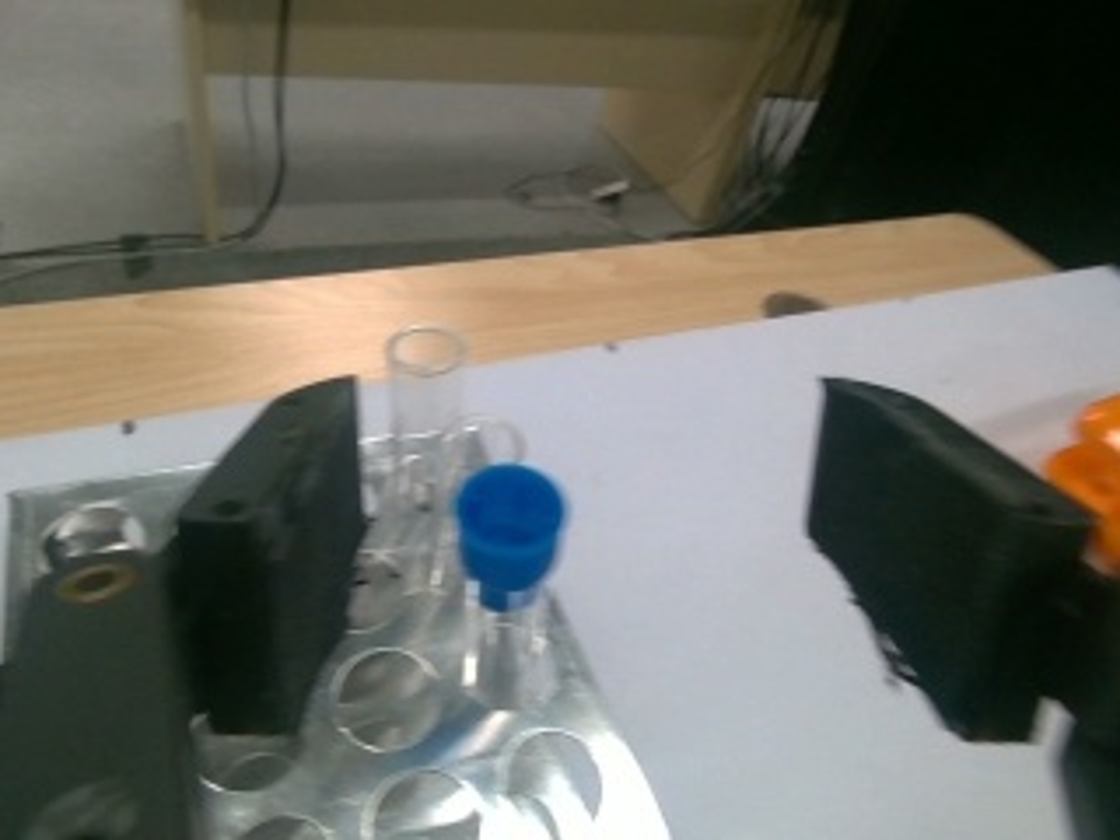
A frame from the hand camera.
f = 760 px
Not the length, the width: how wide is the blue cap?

Approximately 1.3 centimetres

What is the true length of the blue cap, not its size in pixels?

Approximately 2.0 centimetres

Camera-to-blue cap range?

Approximately 10.9 centimetres

